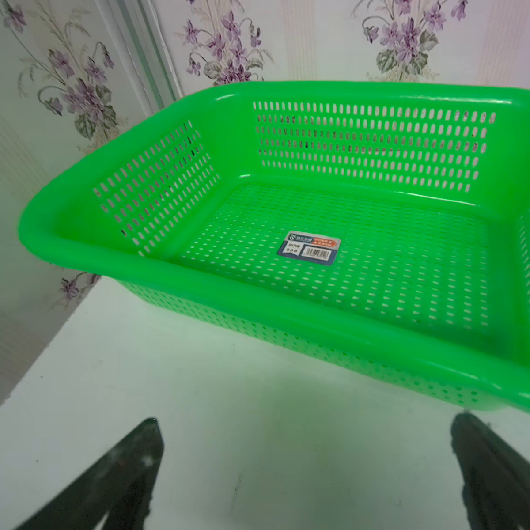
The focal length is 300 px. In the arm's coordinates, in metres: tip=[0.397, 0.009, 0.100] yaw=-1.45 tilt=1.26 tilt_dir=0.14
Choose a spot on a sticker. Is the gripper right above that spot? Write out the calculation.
Sticker: at (311, 247)
Going straight down, the gripper lands at: (322, 493)
Gap right in the picture ~ -0.005 m
Gap up in the picture ~ 0.181 m
Picture right, in the arm's axes = (cos(yaw), sin(yaw)) = (cos(-1.45), sin(-1.45)) = (0.121, -0.993)
Picture up, in the arm's axes = (-sin(yaw), cos(yaw)) = (0.993, 0.121)
Move = gap right * picture right + gap up * picture up = -0.005 * (0.121, -0.993) + 0.181 * (0.993, 0.121) = (0.179, 0.027) m
Target = tip + move = (0.397, 0.009) + (0.179, 0.027) = (0.576, 0.036) m
Distance to move = sqrt(0.179**2 + 0.027**2) = 0.181 m
Lined up (within 0.02 m)? 0.181 >= 0.02, so no
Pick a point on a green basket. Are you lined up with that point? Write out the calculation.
Green basket: at (516, 282)
Going straight down, the gripper lands at: (322, 493)
Gap right in the picture ~ 0.152 m
Gap up in the picture ~ 0.118 m
Picture right, in the arm's axes = (cos(yaw), sin(yaw)) = (cos(-1.45), sin(-1.45)) = (0.121, -0.993)
Picture up, in the arm's axes = (-sin(yaw), cos(yaw)) = (0.993, 0.121)
Move = gap right * picture right + gap up * picture up = 0.152 * (0.121, -0.993) + 0.118 * (0.993, 0.121) = (0.136, -0.137) m
Target = tip + move = (0.397, 0.009) + (0.136, -0.137) = (0.533, -0.128) m
Distance to move = sqrt(0.136**2 + (-0.137)**2) = 0.193 m
Lined up (within 0.02 m)? 0.193 >= 0.02, so no
